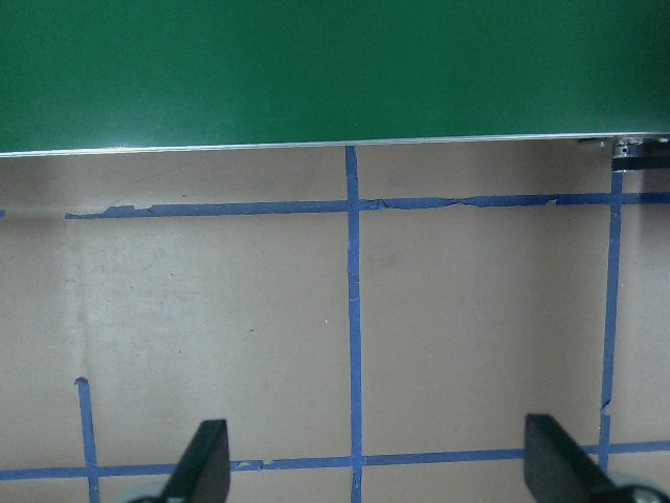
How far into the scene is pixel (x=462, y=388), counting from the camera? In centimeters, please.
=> 45.4 cm
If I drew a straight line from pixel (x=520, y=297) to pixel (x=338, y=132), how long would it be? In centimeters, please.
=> 23.1 cm
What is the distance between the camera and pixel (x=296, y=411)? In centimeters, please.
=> 45.2 cm
